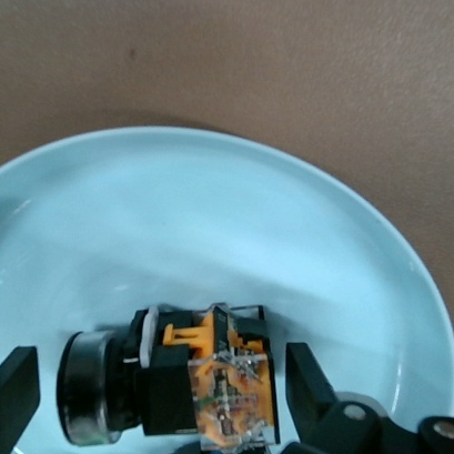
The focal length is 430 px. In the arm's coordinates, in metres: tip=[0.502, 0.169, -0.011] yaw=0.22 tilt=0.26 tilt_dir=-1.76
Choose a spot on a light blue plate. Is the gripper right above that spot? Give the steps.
Light blue plate: pixel (165, 210)
Where the gripper would land: (164, 355)
Error right in the picture ≈ 0.004 m
Error up in the picture ≈ 0.061 m
Picture right, in the arm's axes = (cos(yaw), sin(yaw)) = (cos(0.22), sin(0.22)) = (0.976, 0.218)
Picture up, in the arm's axes = (-sin(yaw), cos(yaw)) = (-0.218, 0.976)
Move = error right · picture right + error up · picture up = 0.004 · (0.976, 0.218) + 0.061 · (-0.218, 0.976) = (-0.009, 0.060) m
Goal = tip + move = (0.502, 0.169) + (-0.009, 0.060) = (0.493, 0.229) m
Distance to move = √((-0.009)² + 0.060²) = 0.061 m
Lined up (within 0.02 m)? 0.061 ≥ 0.02, so no
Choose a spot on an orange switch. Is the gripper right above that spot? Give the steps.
Orange switch: pixel (204, 379)
Where the gripper would land: (164, 355)
Error right in the picture ≈ 0.018 m
Error up in the picture ≈ 0.017 m, ignoring height (the point only appears below the landing spot because of the viewpoint)
Picture right, in the arm's axes = (cos(yaw), sin(yaw)) = (cos(0.22), sin(0.22)) = (0.976, 0.218)
Picture up, in the arm's axes = (-sin(yaw), cos(yaw)) = (-0.218, 0.976)
Move = error right · picture right + error up · picture up = 0.018 · (0.976, 0.218) + 0.017 · (-0.218, 0.976) = (0.014, 0.021) m
Goal = tip + move = (0.502, 0.169) + (0.014, 0.021) = (0.516, 0.190) m
Distance to move = √(0.014² + 0.021²) = 0.025 m
Lined up (within 0.02 m)? 0.025 ≥ 0.02, so no
